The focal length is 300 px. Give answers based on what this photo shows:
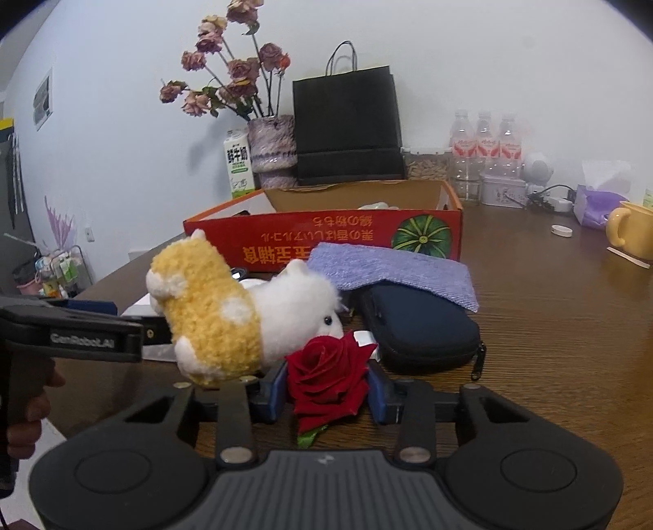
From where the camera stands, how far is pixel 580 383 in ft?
0.47

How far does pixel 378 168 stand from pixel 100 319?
2.130 ft

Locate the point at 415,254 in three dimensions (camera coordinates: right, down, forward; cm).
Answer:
(7.9, -3.6, 26.2)

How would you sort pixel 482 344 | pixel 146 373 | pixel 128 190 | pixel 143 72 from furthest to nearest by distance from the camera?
pixel 128 190 > pixel 143 72 > pixel 146 373 > pixel 482 344

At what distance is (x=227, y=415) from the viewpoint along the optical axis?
0.07m

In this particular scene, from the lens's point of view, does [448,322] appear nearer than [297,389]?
No

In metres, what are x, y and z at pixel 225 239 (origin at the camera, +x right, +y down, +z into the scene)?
(-0.120, -0.065, 0.340)

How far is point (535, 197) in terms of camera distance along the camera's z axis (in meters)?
0.57

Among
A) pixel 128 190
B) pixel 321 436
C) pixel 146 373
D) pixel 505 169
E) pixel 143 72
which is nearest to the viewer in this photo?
pixel 321 436

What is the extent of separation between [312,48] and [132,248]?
1.16 meters

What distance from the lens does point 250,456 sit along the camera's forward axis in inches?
2.22

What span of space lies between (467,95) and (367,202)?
0.46 metres

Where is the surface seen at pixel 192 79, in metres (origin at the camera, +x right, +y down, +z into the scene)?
(-0.457, -0.732, 0.763)

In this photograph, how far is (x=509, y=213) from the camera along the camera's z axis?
1.692 feet

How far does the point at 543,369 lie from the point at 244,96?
0.82m

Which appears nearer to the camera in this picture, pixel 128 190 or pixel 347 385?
pixel 347 385

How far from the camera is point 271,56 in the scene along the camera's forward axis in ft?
1.72

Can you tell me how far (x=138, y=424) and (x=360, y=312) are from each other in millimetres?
188

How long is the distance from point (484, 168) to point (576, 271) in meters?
0.42

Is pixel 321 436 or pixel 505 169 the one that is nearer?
pixel 321 436

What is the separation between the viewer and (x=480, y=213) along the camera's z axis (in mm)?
523

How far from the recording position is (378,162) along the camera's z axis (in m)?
0.65

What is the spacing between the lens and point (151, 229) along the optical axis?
1.12 meters
